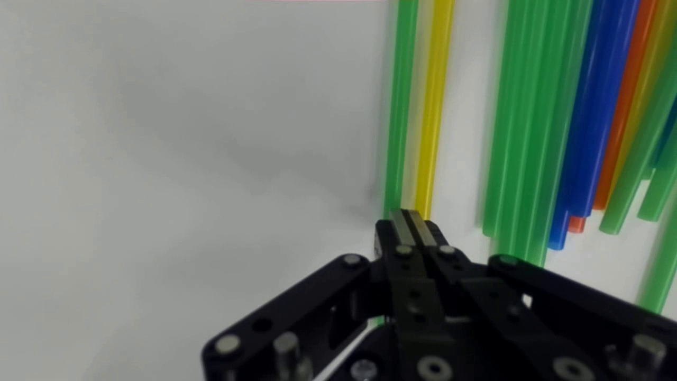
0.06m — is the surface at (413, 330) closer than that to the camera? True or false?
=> False.
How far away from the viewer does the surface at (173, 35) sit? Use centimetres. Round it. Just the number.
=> 15
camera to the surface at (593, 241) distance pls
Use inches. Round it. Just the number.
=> 7
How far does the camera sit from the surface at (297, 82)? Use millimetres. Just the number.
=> 155
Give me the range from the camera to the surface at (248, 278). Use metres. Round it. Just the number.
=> 0.19
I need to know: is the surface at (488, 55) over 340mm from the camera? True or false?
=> False.
